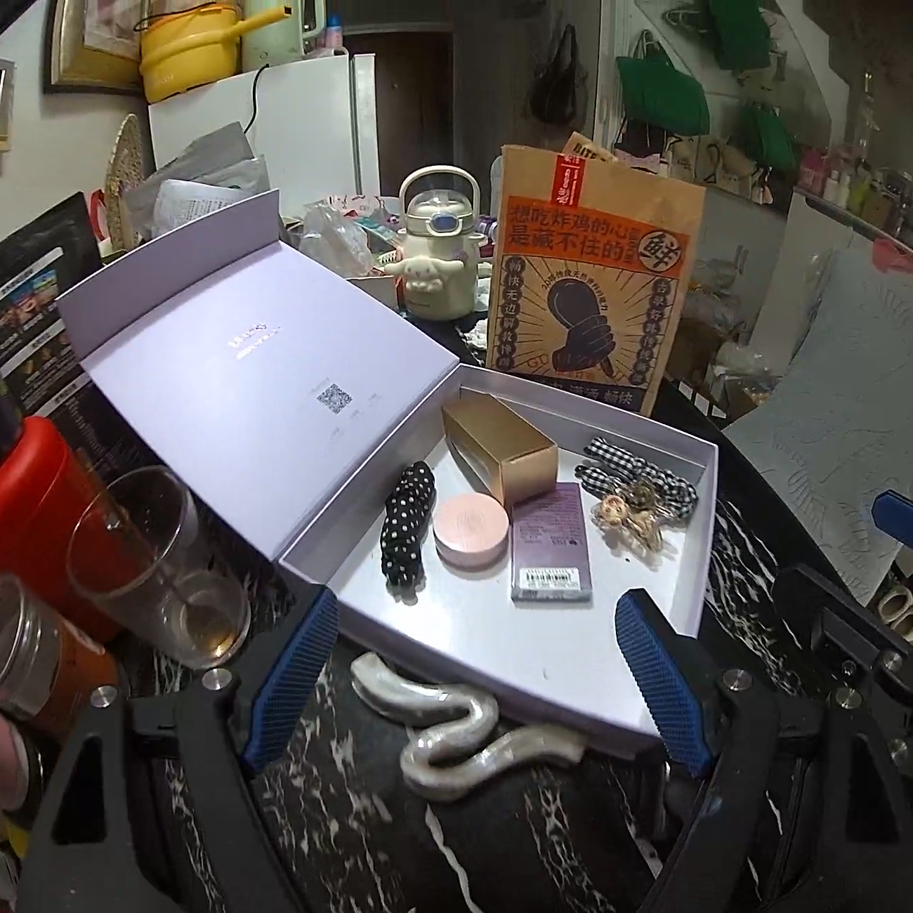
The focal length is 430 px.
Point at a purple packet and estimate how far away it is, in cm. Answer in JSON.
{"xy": [546, 531], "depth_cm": 28.1}
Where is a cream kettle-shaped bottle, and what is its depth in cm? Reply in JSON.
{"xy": [437, 264], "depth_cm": 44.2}
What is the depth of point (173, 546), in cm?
16.3
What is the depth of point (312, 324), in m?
0.30
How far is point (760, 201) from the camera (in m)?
1.62
